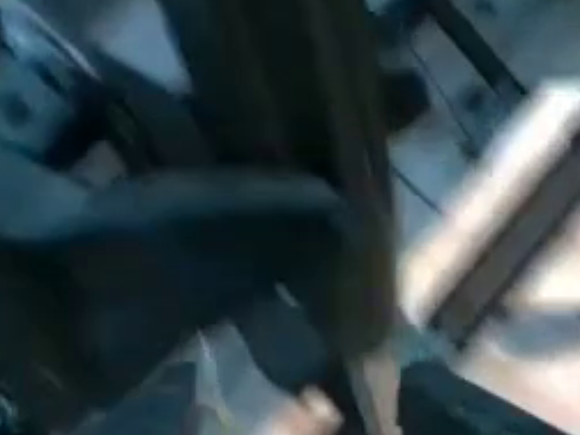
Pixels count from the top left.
**At what distance from the camera does point <150, 44> appear?
(a) 9 centimetres (b) 3 centimetres (c) 16 centimetres (d) 5 centimetres**
(c) 16 centimetres

**At what distance from the camera does point <449, 265> appear?
(a) 77 centimetres (b) 20 centimetres (c) 39 centimetres (d) 10 centimetres**
(a) 77 centimetres

**At what distance from the camera does point <272, 178> appear?
(a) 7 centimetres (b) 32 centimetres (c) 12 centimetres (d) 19 centimetres**
(c) 12 centimetres

**At what distance from the camera does point <24, 270> appear?
(a) 7 centimetres (b) 14 centimetres**
(b) 14 centimetres

**At what distance from the camera does point <459, 350> appear?
(a) 66 centimetres (b) 35 centimetres**
(a) 66 centimetres

